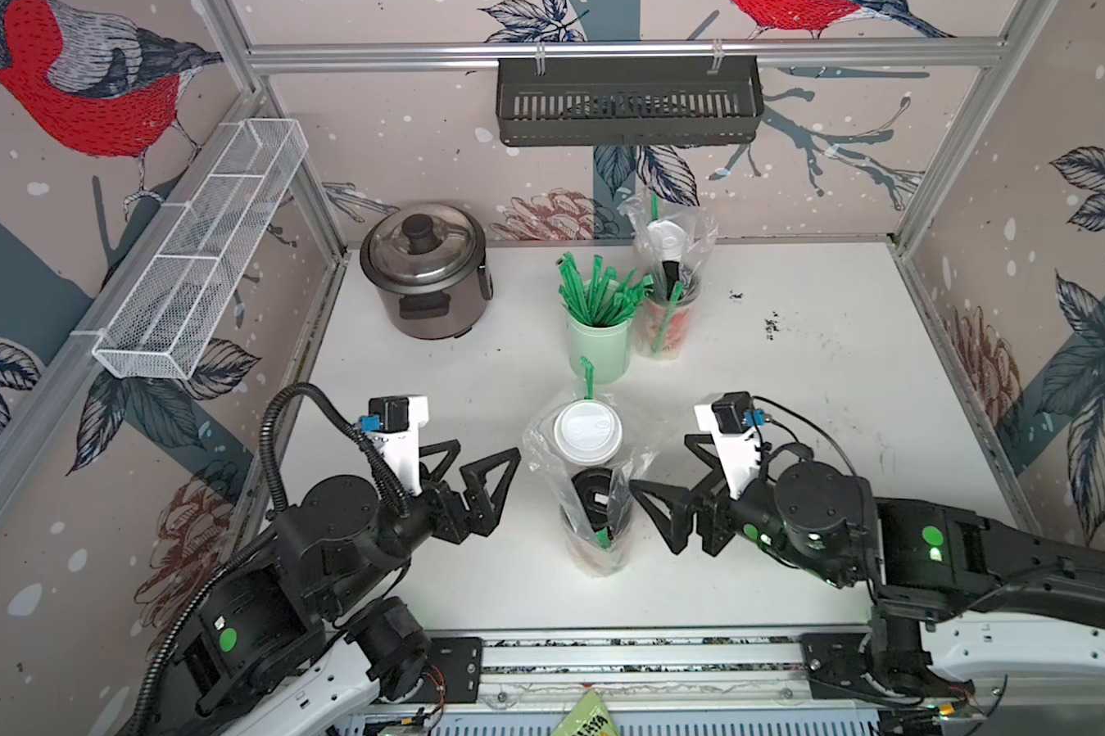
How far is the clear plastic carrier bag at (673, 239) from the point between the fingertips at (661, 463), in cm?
44.9
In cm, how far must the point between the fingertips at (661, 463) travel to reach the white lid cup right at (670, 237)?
45.5
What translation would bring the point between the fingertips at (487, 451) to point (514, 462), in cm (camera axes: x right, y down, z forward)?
3.4, 0.0, -4.0
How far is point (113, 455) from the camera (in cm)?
70.6
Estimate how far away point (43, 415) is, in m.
0.582
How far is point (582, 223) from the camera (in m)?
1.252
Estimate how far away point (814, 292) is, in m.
1.156
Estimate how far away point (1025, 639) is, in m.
0.567
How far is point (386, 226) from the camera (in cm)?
101.7
